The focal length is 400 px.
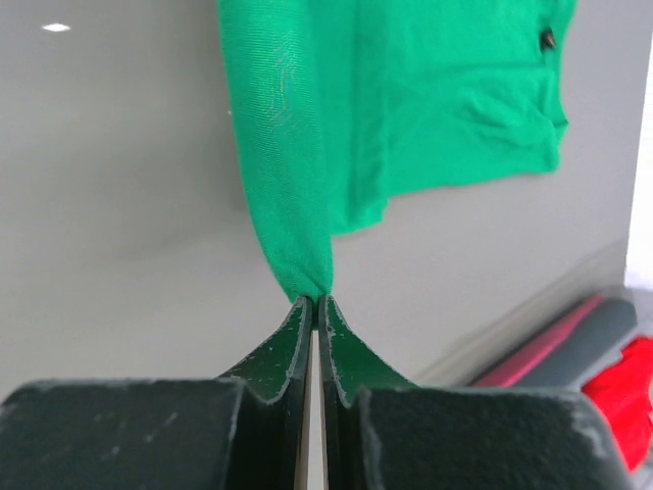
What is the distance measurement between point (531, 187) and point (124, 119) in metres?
0.363

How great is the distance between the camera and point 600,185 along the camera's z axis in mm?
466

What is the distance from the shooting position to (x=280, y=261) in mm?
161

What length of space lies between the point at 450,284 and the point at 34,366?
314 mm

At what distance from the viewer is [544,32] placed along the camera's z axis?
0.347 meters

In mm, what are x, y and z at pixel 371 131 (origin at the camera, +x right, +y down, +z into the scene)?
(32, -83, 283)

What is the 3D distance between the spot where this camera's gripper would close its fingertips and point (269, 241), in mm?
34

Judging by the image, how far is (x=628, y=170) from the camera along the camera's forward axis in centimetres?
49.1

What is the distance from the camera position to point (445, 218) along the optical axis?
34.4 centimetres

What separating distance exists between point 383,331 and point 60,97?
270 mm

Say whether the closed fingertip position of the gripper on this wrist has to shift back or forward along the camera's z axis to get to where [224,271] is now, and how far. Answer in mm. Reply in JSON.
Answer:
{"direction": "forward", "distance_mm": 105}

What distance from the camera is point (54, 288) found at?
208 millimetres

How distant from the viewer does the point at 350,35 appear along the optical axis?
25.9cm

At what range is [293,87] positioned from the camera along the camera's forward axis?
0.563 ft

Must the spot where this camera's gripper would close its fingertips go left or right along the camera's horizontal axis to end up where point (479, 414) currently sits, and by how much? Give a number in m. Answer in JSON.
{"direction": "right", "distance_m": 0.016}

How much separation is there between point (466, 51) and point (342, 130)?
0.127 metres

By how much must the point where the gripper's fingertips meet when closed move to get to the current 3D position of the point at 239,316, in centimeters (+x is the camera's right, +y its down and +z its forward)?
(-5.4, 2.5, 11.7)

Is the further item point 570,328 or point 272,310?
point 570,328

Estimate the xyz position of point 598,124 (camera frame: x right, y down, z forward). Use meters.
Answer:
(0.299, -0.137, 0.435)

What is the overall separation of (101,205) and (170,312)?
0.074 m

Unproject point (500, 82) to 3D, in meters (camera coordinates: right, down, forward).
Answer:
(0.145, -0.138, 0.330)

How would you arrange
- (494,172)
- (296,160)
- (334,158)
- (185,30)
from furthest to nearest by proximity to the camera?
(494,172) → (334,158) → (185,30) → (296,160)

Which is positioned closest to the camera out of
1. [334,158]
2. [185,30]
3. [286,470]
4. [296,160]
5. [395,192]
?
[286,470]

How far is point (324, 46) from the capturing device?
252 mm

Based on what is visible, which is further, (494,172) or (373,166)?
(494,172)

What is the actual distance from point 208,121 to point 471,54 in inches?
8.46

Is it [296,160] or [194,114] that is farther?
[194,114]
